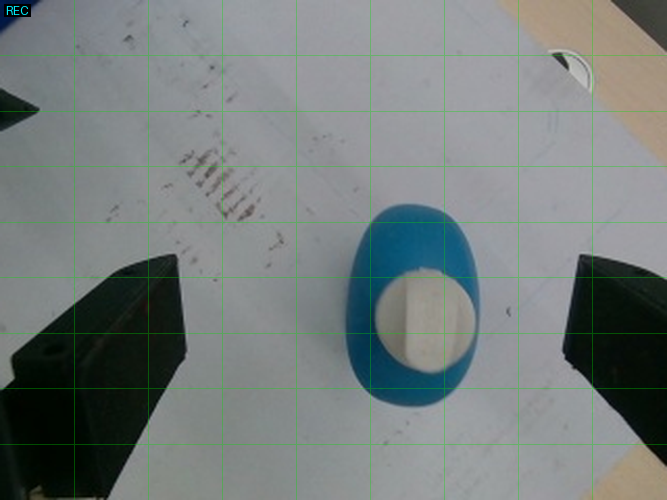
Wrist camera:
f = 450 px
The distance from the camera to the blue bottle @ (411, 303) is fifteen centimetres.
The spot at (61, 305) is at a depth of thirty-four centimetres.
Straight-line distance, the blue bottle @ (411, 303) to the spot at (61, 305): thirty-one centimetres.
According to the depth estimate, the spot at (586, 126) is thirty-six centimetres from the camera.
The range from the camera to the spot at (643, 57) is thirty-eight centimetres.
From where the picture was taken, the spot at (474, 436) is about thirty-three centimetres away.
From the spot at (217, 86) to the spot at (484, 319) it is twenty-eight centimetres.
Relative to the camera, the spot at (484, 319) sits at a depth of thirty-four centimetres.
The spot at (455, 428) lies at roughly thirty-three centimetres from the camera.
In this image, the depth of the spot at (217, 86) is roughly thirty-seven centimetres.
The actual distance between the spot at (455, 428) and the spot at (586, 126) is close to twenty-five centimetres.
